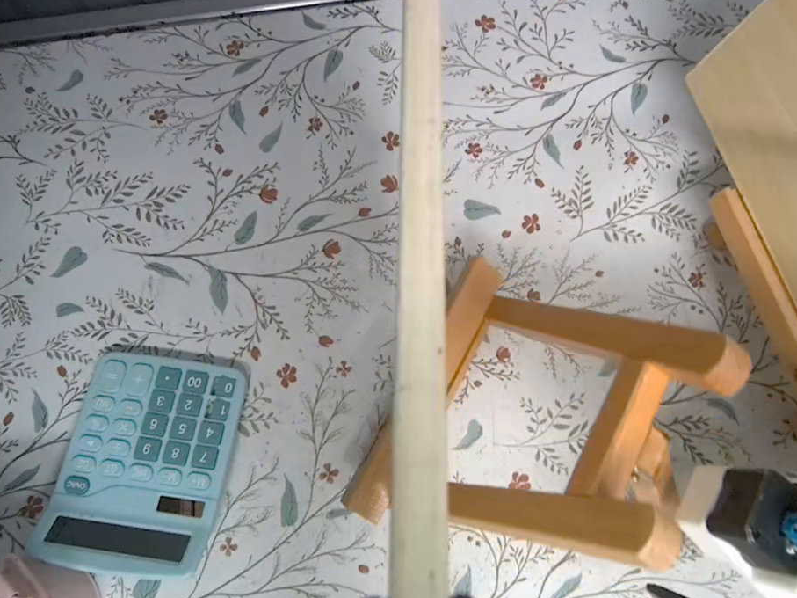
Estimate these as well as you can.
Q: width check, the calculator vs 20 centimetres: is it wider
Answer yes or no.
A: no
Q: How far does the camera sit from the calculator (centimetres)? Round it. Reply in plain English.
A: The camera sees the calculator at a depth of 43 centimetres.
